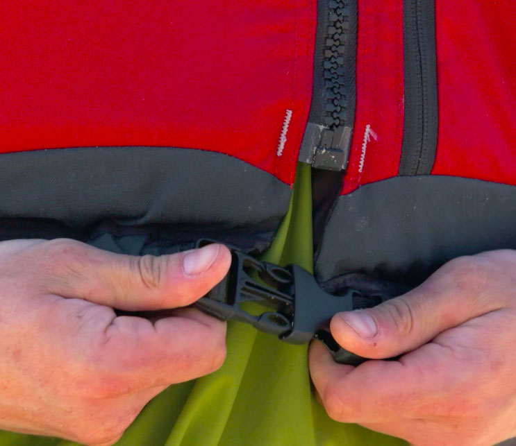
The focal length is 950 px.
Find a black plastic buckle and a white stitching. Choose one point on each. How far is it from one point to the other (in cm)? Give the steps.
Black plastic buckle: at (281, 302), depth ≈ 33.0 cm
White stitching: at (364, 145), depth ≈ 34.1 cm
Difference across the image ≈ 6.4 cm
Depth difference = 34.1 - 33.0 = 1.1 cm
Distance = √(difference across the image² + depth difference²) = √(6.4² + 1.1²) = 6.5 cm
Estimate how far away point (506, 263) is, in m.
0.349
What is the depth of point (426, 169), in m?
0.345
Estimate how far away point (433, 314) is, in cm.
32.7
